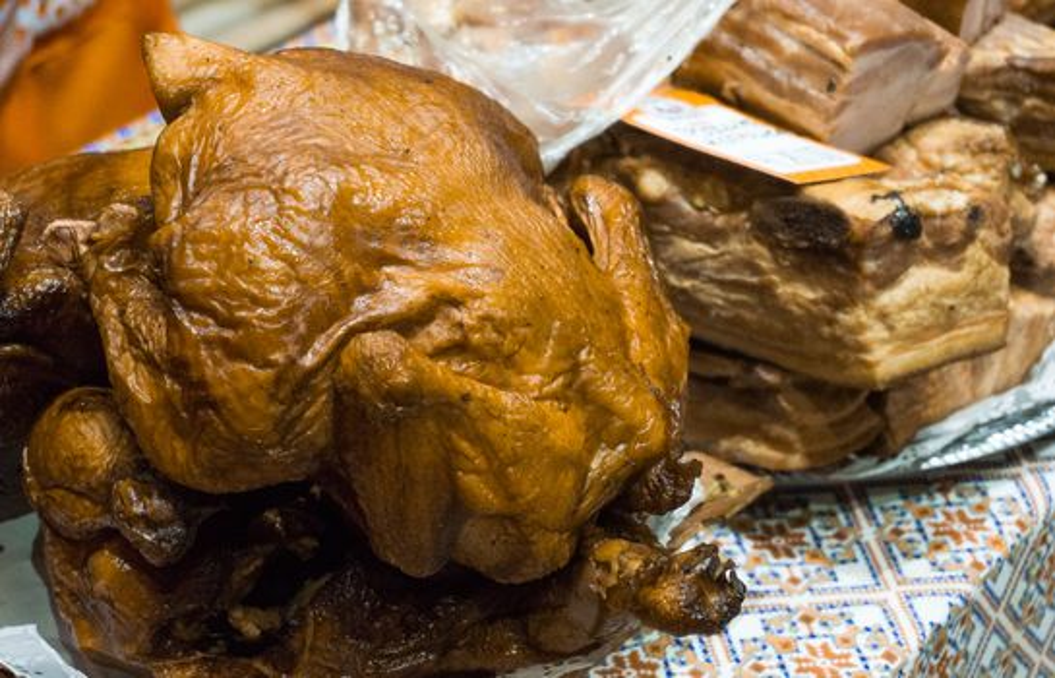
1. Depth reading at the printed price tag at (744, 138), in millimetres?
641 mm.
